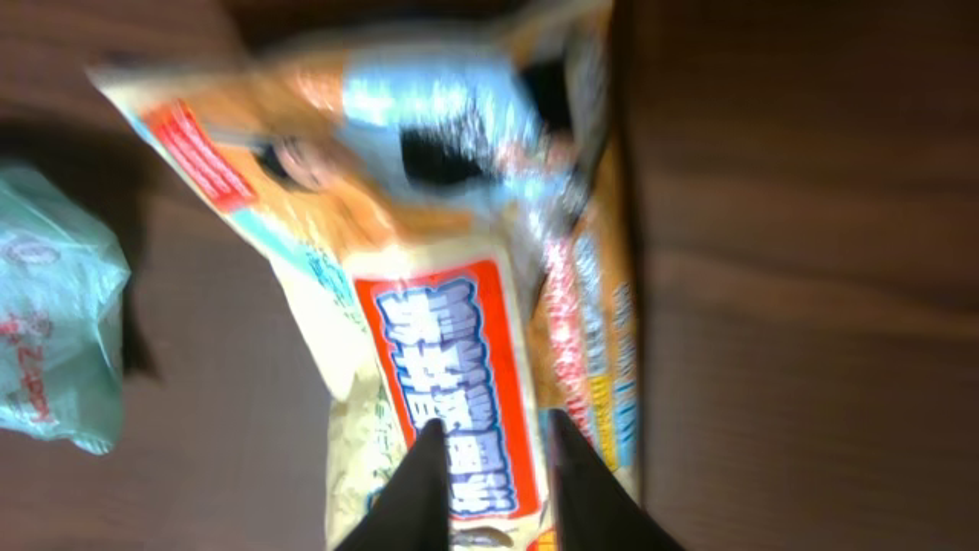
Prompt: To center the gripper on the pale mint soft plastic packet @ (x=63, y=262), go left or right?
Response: left

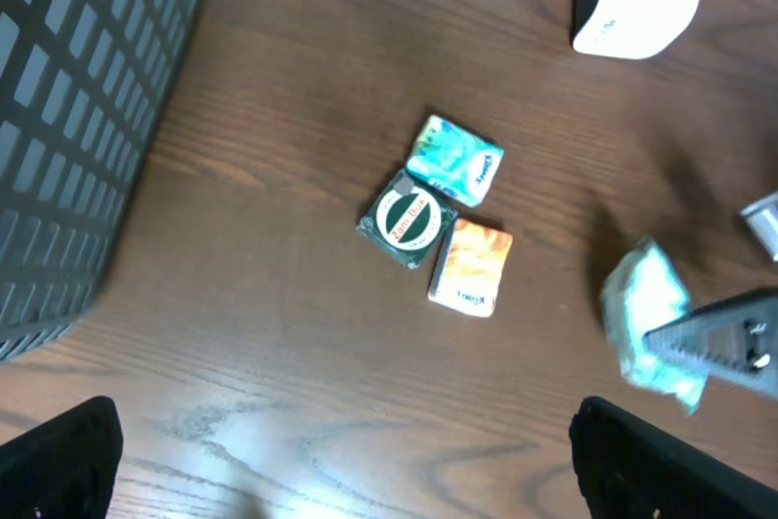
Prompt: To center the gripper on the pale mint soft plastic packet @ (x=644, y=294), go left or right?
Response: right

